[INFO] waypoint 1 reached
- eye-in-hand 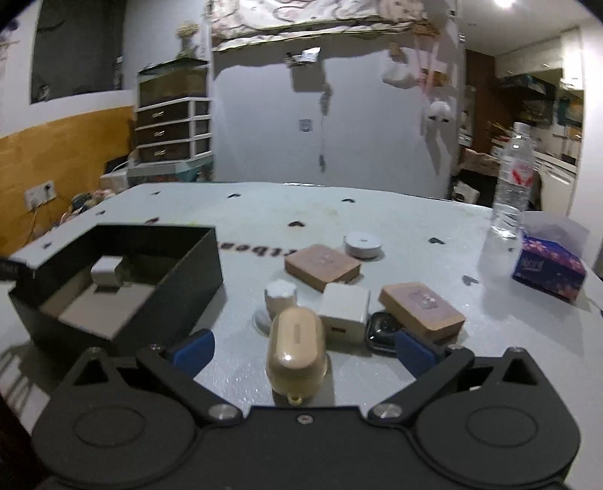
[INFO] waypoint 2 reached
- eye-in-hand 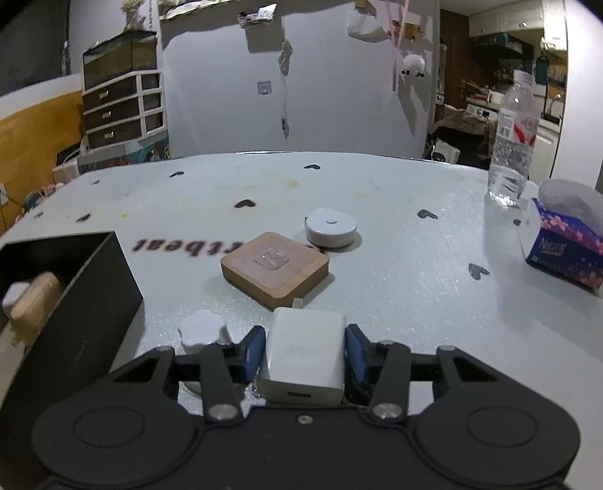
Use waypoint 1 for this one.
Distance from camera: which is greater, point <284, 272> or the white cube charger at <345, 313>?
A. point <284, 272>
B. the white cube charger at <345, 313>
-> A. point <284, 272>
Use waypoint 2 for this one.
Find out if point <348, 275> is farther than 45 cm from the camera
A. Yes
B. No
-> B. No
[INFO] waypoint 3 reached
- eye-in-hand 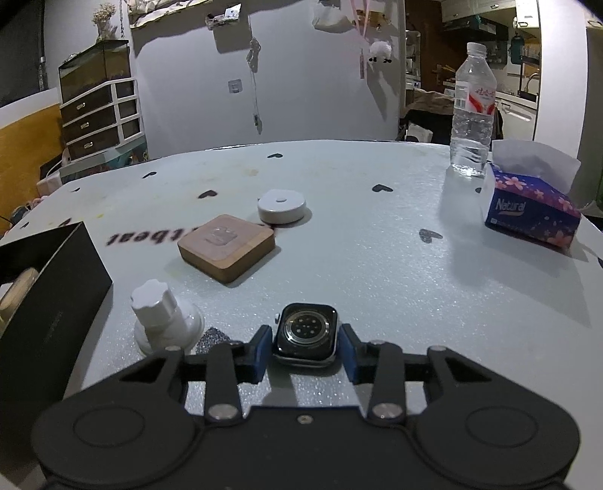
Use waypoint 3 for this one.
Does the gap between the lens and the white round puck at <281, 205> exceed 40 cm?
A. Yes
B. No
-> B. No
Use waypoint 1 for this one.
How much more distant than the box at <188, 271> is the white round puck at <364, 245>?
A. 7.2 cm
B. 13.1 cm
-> B. 13.1 cm
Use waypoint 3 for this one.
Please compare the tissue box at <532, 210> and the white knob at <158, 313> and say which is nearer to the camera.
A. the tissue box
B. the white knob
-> B. the white knob
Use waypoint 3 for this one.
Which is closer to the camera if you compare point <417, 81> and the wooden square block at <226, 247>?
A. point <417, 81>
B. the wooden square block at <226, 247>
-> B. the wooden square block at <226, 247>
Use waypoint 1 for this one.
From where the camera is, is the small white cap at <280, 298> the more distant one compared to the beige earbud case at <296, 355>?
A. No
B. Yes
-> B. Yes
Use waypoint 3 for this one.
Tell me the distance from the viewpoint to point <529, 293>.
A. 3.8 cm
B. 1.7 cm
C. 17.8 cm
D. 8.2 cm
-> C. 17.8 cm
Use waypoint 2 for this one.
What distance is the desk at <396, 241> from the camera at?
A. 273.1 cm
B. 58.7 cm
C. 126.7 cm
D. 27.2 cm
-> D. 27.2 cm
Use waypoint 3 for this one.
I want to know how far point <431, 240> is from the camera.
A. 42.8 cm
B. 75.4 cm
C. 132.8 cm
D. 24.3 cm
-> D. 24.3 cm
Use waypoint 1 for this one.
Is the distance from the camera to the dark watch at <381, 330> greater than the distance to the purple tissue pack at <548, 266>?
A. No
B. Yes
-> A. No
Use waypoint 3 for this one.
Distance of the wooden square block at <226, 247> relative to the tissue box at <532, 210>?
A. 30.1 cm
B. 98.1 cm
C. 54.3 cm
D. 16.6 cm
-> A. 30.1 cm
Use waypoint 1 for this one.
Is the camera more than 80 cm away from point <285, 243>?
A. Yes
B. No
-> B. No
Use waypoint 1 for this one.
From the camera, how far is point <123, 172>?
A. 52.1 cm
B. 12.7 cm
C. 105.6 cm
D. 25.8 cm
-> C. 105.6 cm
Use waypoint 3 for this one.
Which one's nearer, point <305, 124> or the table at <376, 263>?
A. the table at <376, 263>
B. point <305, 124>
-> A. the table at <376, 263>
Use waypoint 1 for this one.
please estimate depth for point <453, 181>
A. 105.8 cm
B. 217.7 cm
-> A. 105.8 cm
